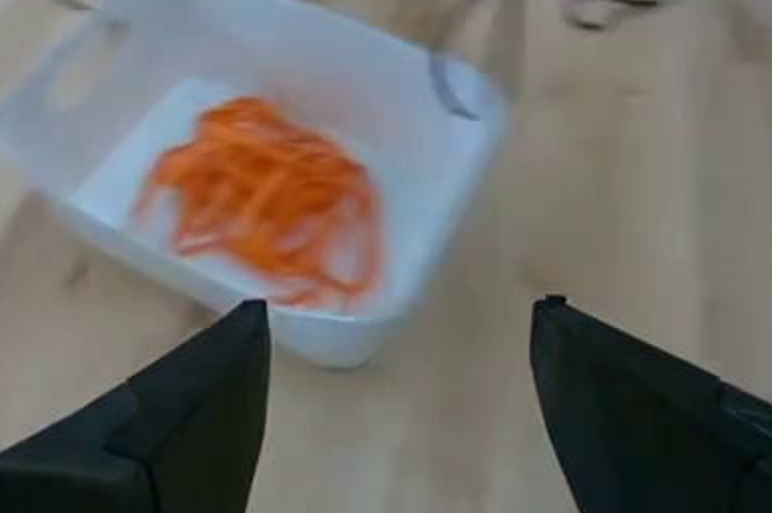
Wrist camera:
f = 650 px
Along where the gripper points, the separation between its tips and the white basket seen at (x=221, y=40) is 27.1 centimeters.
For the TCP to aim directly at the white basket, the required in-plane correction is 7.8 centimeters left and 2.5 centimeters up.
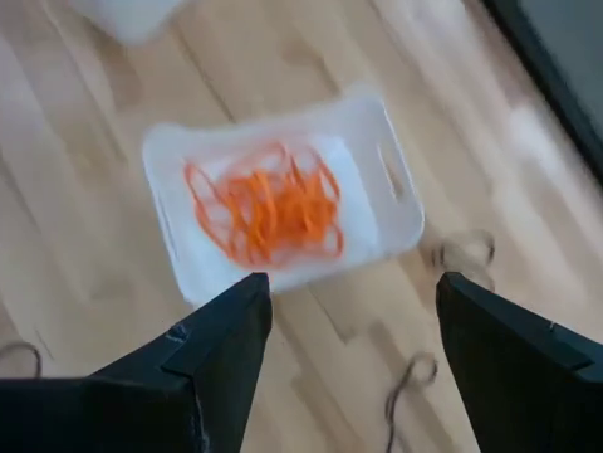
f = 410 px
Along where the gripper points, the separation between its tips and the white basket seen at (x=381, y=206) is 28.1 centimeters.
